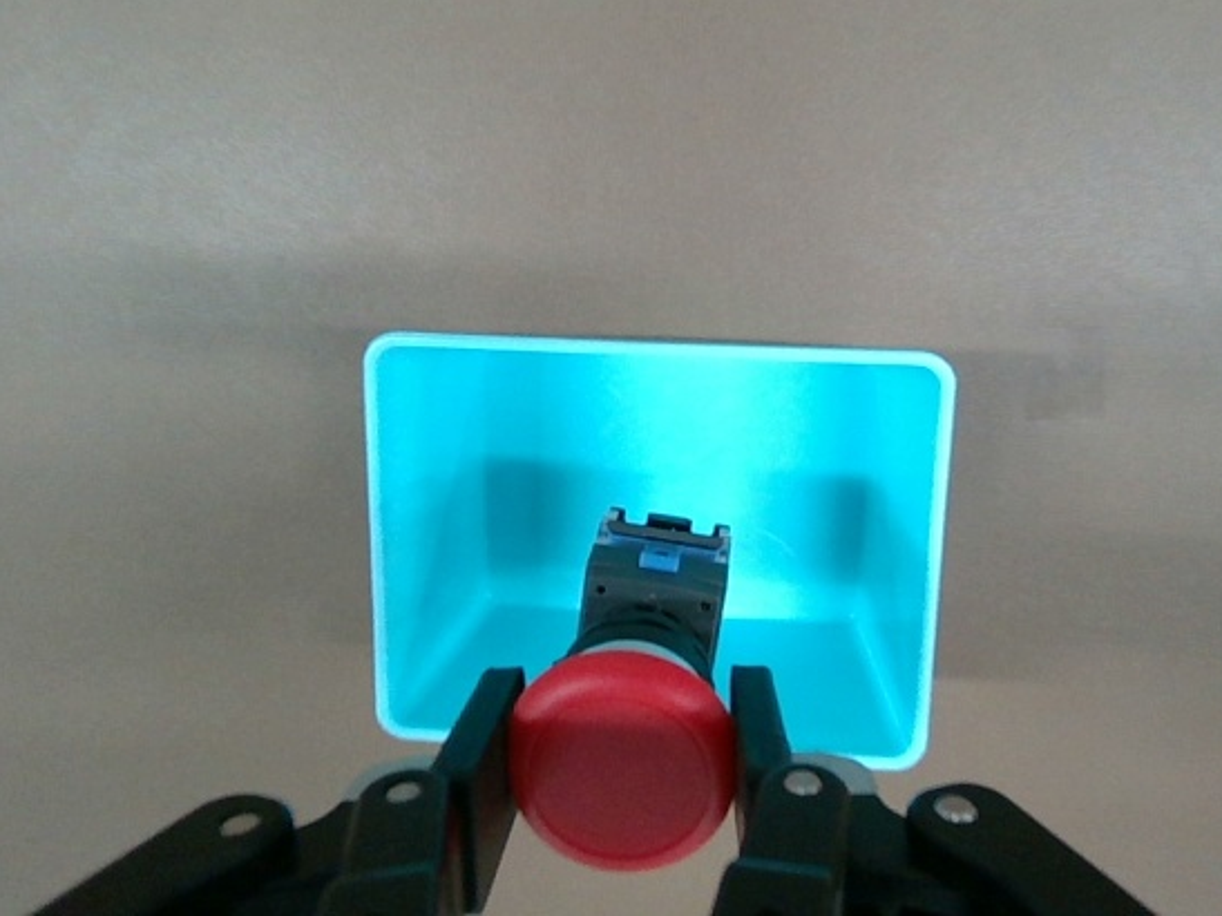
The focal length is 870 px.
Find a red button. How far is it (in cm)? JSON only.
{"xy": [622, 742], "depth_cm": 14.6}
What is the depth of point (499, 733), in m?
0.14
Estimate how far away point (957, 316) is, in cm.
27.6
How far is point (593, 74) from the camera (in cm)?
27.0
